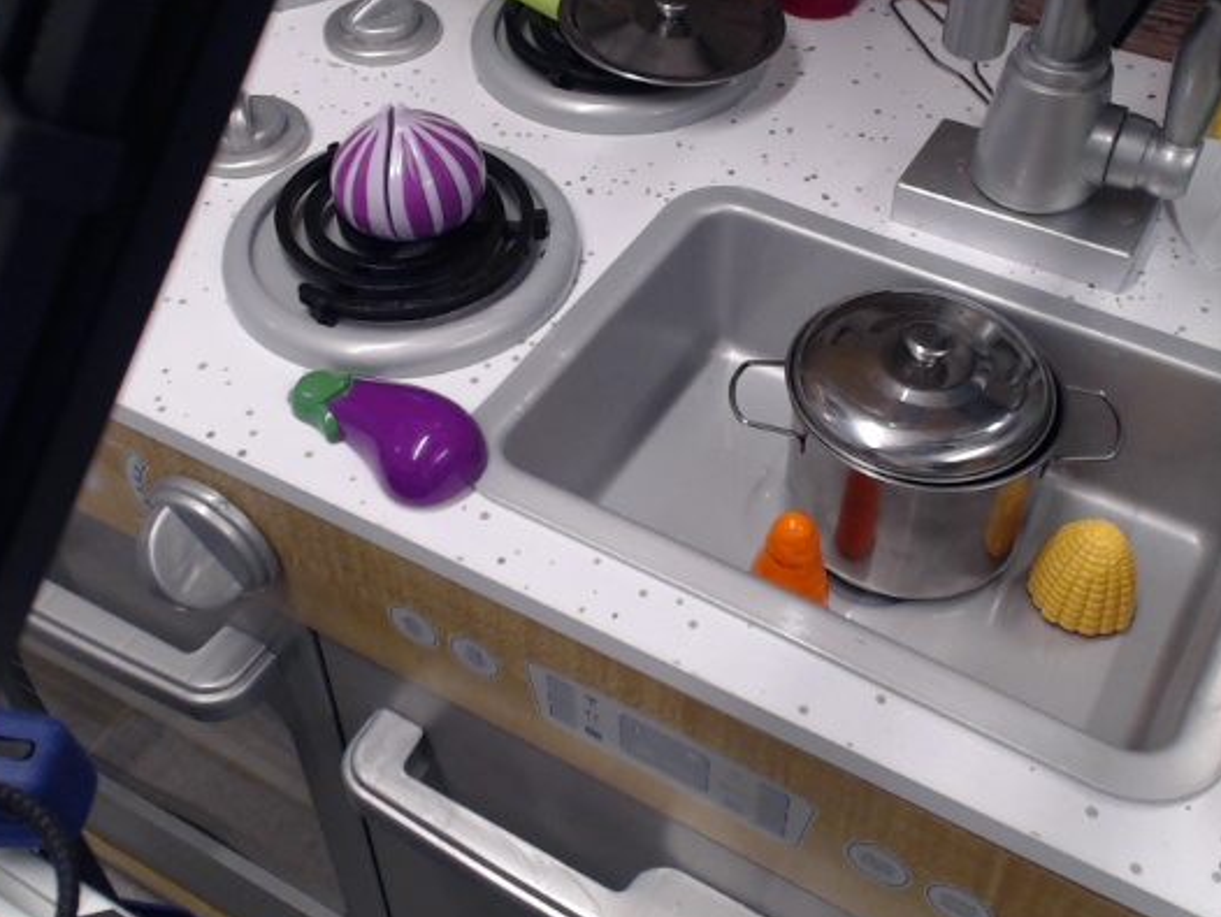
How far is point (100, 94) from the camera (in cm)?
14.4
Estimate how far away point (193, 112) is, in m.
0.152
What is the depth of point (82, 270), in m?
0.154
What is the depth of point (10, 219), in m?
0.145
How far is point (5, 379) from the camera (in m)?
0.155
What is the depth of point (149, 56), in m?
0.145
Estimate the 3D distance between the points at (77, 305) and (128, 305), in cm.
0.6
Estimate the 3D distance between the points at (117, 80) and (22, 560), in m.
0.062
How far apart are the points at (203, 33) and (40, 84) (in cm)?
1.7
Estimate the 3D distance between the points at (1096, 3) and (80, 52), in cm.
40.1
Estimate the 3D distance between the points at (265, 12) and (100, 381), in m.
0.047
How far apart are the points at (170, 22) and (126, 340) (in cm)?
3.8
